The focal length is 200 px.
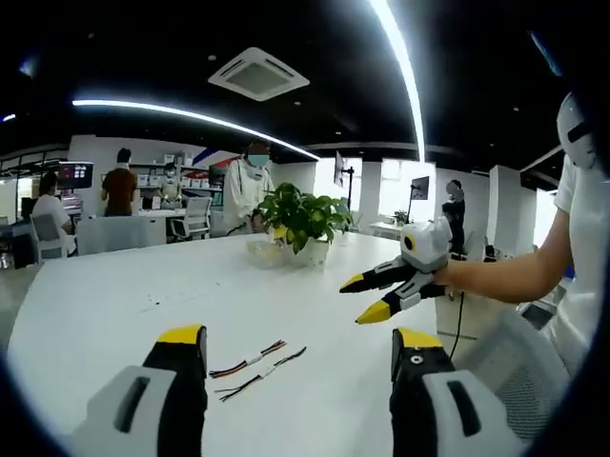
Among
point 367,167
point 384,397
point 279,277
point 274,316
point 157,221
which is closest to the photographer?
point 384,397

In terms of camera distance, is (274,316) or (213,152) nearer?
(274,316)

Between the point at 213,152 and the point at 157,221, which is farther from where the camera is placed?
the point at 213,152

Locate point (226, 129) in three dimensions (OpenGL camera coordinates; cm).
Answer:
(-202.4, 279.6, -446.7)

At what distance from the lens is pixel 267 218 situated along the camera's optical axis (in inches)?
33.02

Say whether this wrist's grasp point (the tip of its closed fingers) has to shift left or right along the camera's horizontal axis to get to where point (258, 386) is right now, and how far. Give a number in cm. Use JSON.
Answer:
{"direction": "left", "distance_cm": 6.4}

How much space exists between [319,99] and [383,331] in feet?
11.92

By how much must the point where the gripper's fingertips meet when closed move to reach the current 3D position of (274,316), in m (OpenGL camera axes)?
(-0.064, -0.137, -0.313)

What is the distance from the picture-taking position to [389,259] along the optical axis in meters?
1.05

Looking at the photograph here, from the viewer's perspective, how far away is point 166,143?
446.1cm

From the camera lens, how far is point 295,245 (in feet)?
2.42

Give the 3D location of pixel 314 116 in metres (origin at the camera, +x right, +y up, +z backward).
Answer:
(0.218, 2.491, -3.685)

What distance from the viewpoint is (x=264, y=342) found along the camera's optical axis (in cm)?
33.9

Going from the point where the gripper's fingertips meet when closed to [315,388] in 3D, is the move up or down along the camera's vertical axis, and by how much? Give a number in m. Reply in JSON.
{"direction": "down", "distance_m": 0.178}

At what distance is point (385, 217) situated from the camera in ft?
17.18

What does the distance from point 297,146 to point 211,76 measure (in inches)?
155.88

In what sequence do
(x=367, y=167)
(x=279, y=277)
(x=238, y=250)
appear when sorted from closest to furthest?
(x=279, y=277), (x=238, y=250), (x=367, y=167)

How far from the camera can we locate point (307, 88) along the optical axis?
8.413 ft

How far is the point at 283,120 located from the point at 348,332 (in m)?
4.59

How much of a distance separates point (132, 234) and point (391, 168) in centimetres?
588.8

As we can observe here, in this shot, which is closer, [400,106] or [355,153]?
[400,106]

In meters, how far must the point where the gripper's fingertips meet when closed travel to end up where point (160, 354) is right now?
0.09

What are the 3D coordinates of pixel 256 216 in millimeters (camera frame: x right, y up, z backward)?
(-353, 144, -1489)

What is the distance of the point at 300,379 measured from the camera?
10.06 inches

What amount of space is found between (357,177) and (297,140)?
82.06 inches

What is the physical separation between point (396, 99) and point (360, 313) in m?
3.36

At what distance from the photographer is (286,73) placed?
1904 mm
